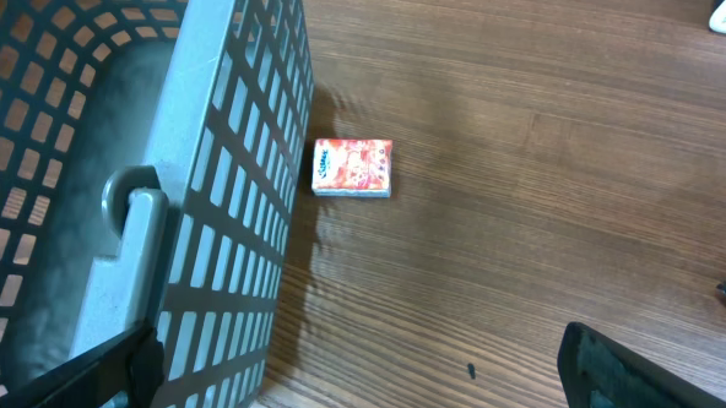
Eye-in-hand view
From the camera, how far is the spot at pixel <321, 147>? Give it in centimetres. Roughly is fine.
38
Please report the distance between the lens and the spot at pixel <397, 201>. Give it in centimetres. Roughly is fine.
39
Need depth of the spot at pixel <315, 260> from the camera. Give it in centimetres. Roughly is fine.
38
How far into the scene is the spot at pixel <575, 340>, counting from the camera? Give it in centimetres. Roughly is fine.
9
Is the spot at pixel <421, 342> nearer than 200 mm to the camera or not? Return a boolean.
false
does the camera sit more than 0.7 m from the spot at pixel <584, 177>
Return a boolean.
false
